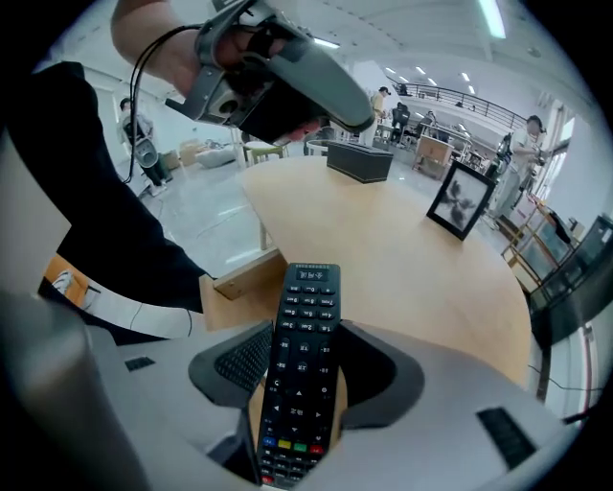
**Depth of the drawer at (236, 279) from the viewer?**
23.9 cm

**State how much farther from the camera the surface at (202, 202) is than the table at (411, 259).**
108.0 cm

**If you measured from the camera, would the surface at (278, 198) or the surface at (413, 259) be closer?**
the surface at (413, 259)

**the depth at the surface at (363, 171)?**
38.2 cm

**Camera-to-surface at (214, 175) range?**
189.5 cm

**For the surface at (398, 177) and the surface at (229, 261), whose distance to the camera is larger?**
the surface at (398, 177)

